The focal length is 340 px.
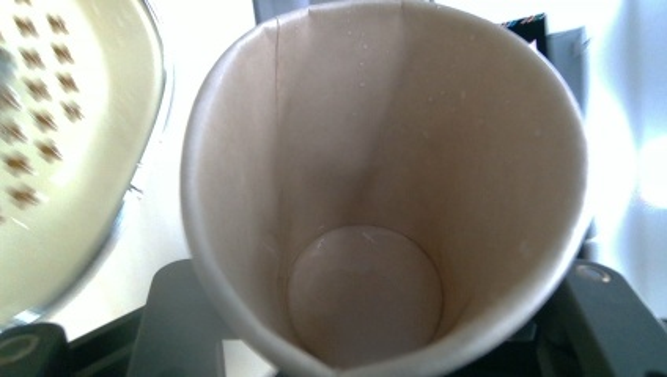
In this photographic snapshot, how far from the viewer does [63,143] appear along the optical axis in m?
0.13

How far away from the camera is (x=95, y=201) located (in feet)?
0.41

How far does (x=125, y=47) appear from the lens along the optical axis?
0.14 meters

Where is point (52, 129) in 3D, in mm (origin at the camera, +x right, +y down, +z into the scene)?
(-105, -22, 127)

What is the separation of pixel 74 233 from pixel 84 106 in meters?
0.05

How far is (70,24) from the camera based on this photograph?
135 mm

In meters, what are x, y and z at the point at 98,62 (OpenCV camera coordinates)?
(-0.098, -0.053, 0.142)

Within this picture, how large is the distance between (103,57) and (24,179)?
5.8 centimetres

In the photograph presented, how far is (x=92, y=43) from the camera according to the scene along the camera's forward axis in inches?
5.51

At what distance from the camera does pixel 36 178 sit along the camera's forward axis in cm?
12.2

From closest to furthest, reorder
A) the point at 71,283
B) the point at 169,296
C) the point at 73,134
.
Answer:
the point at 169,296 → the point at 71,283 → the point at 73,134

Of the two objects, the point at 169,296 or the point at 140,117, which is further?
the point at 140,117

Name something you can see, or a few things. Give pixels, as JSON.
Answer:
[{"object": "cup", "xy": [378, 195]}]

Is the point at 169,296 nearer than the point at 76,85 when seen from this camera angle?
Yes

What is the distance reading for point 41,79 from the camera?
0.412ft

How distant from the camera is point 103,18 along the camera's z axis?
0.14 metres

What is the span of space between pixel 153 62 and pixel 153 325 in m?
0.12
